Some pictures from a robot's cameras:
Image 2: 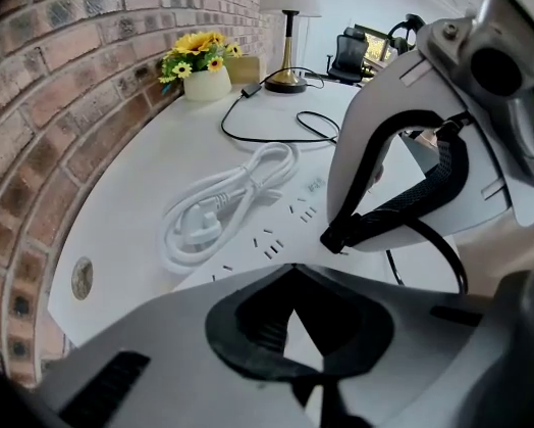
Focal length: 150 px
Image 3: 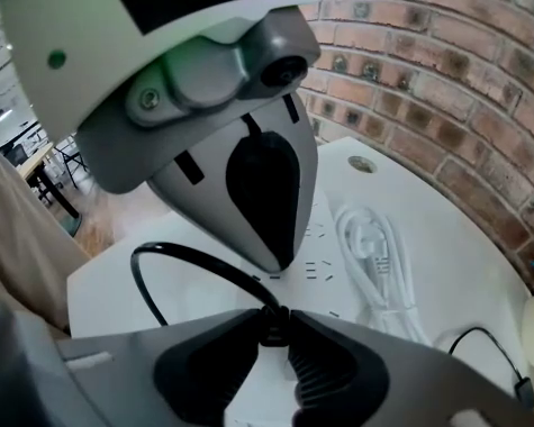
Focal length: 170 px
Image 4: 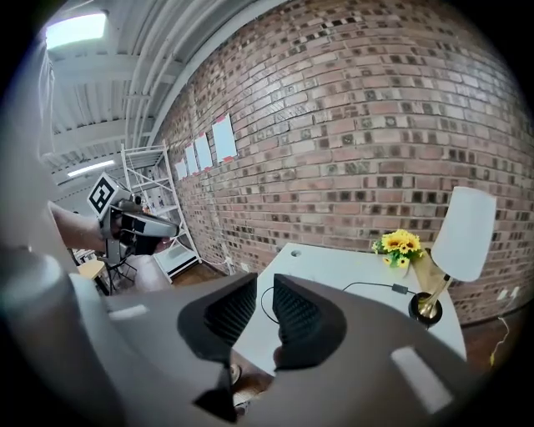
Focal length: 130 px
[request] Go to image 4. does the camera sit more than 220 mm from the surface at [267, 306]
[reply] Yes
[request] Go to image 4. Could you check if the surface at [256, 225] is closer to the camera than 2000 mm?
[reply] Yes
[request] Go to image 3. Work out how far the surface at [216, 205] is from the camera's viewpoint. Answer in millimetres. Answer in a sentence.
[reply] The camera is separated from the surface at [216, 205] by 92 mm.
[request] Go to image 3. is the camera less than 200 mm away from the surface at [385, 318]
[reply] Yes
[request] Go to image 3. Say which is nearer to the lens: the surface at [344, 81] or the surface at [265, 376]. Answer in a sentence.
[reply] Between the surface at [265, 376] and the surface at [344, 81], the nearer to the camera turns out to be the surface at [265, 376].
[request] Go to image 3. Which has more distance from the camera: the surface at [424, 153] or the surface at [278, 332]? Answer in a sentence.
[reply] Depth comparison of the surface at [278, 332] and the surface at [424, 153]: the farther is the surface at [424, 153].
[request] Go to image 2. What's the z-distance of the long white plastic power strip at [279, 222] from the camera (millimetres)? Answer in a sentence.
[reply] The long white plastic power strip at [279, 222] is at a depth of 129 mm.
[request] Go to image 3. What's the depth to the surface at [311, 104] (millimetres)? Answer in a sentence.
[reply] From where the picture was taken, the surface at [311, 104] is about 417 mm away.
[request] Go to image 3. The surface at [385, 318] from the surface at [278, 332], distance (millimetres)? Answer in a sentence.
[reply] The estimated distance from the surface at [278, 332] to the surface at [385, 318] is 97 mm.
